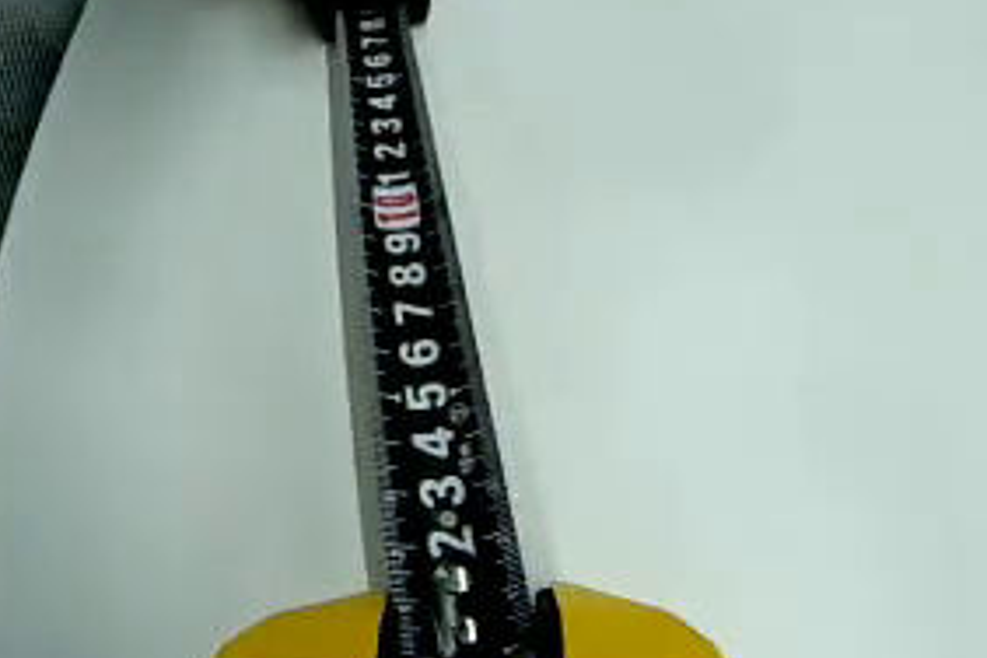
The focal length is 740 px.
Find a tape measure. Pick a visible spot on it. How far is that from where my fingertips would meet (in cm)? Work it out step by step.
Where the fingertips would meet: pixel (492, 563), depth ≈ 12.5 cm
Tape measure: pixel (456, 589), depth ≈ 11.3 cm
Ahead = object depth - fingertip depth = 11.3 - 12.5 = -1.2 cm
Right of the fingertips ≈ -0.6 cm
Down from the fingertips ≈ -0.1 cm
Straight-line distance = sqrt(ahead^2 + right^2 + down^2) = sqrt((-1.2)^2 + (-0.6)^2 + (-0.1)^2) = 1.3 cm
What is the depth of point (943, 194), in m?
0.18
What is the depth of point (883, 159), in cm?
18.5
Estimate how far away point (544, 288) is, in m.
0.17
